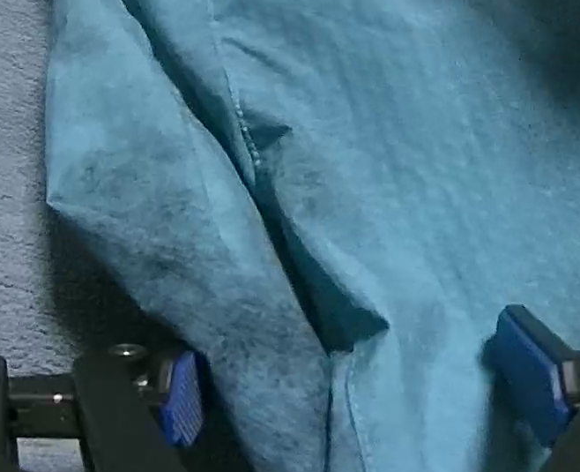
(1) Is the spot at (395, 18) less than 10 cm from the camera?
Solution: no
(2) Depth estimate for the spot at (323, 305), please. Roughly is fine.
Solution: about 14 cm
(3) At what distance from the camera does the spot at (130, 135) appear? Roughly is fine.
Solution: about 15 cm
